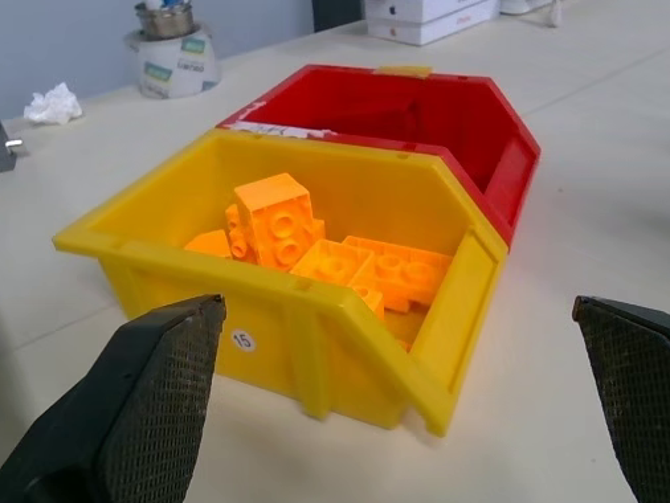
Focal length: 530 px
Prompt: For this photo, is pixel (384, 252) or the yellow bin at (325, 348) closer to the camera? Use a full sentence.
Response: Of pixel (384, 252) and the yellow bin at (325, 348), nearest the camera position is the yellow bin at (325, 348).

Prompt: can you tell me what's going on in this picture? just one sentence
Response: a gripper is reaching over a pale table towards a yellow bin holding some orange toy bricks, with a red bin and a few other things behind it.

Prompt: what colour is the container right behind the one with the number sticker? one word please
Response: red

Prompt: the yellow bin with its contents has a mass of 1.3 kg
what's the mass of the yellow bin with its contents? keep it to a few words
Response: 1.3 kg

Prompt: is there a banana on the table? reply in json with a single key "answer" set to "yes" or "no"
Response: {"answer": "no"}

